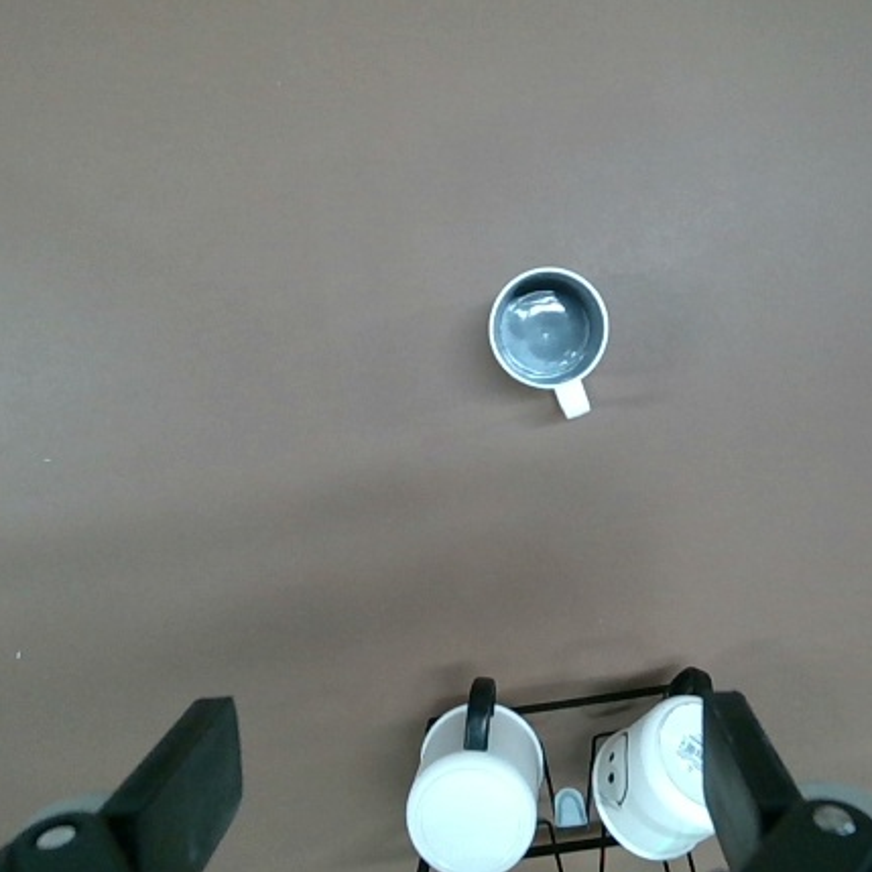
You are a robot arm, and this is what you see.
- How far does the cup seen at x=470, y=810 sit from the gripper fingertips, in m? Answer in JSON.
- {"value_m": 0.394}
